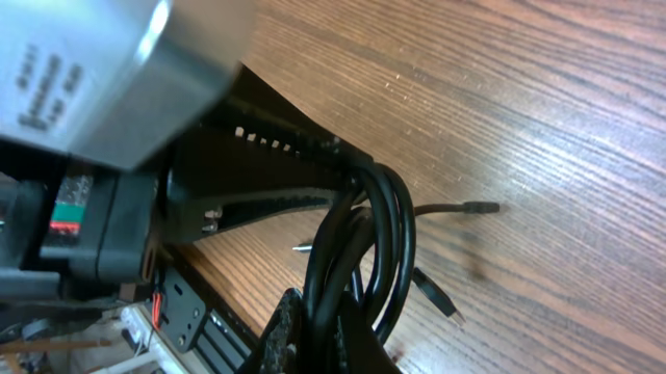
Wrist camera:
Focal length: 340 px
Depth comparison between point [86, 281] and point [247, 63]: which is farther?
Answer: point [247, 63]
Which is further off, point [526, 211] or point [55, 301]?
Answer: point [526, 211]
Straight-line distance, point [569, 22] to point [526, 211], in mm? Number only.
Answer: 130
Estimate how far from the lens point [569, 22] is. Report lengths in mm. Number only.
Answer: 224
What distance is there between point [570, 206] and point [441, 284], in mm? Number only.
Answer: 102
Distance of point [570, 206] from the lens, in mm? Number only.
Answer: 219
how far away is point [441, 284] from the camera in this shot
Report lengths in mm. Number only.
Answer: 256
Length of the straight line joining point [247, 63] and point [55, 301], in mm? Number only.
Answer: 334
